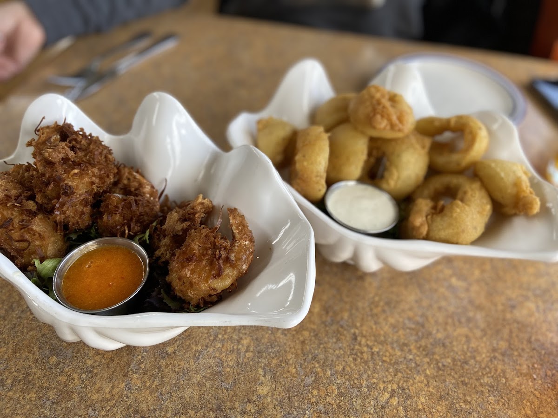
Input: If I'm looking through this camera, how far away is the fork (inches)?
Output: 26.3 inches.
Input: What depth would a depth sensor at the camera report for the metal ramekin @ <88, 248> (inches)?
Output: 15.7 inches.
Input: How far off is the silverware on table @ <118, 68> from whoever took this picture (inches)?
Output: 26.2 inches.
